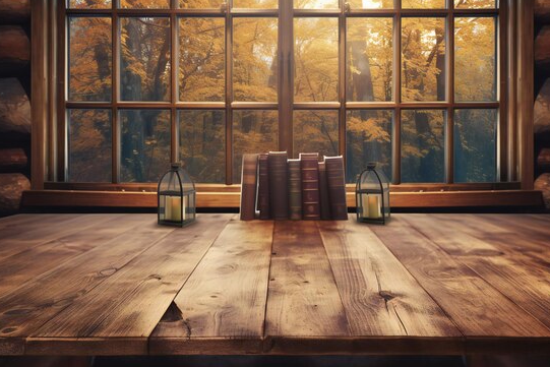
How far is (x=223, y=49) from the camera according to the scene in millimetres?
2284

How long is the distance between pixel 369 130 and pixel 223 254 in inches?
55.2

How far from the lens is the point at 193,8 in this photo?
2.22 m

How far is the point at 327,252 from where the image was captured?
1.19 m

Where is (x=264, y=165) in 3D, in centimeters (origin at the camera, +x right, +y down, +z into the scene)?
(-4, -8, 178)

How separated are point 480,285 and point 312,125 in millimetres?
1543

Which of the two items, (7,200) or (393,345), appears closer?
(393,345)

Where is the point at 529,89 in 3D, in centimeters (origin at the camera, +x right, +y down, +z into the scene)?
(134, -50, 212)

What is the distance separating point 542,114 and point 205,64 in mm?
1836

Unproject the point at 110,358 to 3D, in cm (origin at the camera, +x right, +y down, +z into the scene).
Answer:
(-79, 84, 197)

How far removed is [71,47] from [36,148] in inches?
24.2

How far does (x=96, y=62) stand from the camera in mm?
2304

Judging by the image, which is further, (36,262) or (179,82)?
(179,82)

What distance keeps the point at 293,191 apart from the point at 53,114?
1.43 metres

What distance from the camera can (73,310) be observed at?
75 centimetres

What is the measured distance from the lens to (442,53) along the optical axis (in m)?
2.27

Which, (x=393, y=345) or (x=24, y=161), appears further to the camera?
(x=24, y=161)

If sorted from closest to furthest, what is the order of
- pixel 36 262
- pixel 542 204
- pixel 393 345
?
pixel 393 345 < pixel 36 262 < pixel 542 204

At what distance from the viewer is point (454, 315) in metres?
0.72

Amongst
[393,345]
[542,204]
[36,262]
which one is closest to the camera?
[393,345]

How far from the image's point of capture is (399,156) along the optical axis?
88.9 inches

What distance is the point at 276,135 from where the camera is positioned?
227 centimetres

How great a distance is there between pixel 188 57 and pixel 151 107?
349 millimetres
